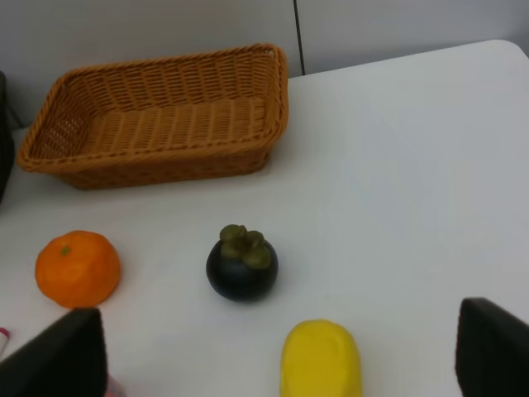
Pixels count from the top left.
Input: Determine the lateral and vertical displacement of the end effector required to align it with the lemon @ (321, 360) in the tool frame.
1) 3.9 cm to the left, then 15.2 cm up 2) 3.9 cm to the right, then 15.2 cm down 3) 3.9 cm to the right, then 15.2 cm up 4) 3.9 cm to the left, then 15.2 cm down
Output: 2
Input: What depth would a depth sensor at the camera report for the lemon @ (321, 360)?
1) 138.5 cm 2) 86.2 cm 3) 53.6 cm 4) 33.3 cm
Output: 4
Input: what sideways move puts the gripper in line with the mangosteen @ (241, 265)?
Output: 1.5 cm to the left.
